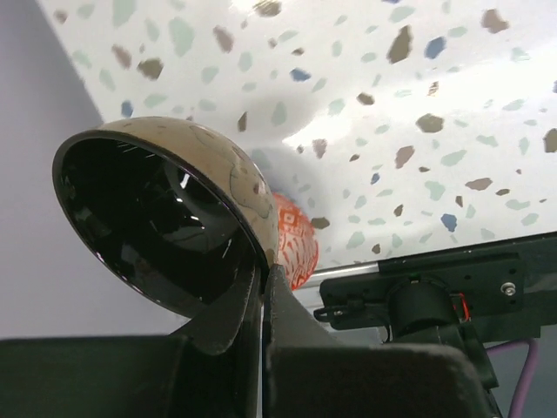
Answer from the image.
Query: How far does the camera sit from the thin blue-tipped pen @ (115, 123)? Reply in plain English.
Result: I can't see the thin blue-tipped pen here.
Query: Is there a dark brown-black bowl in this image? (Y/N)
Result: Y
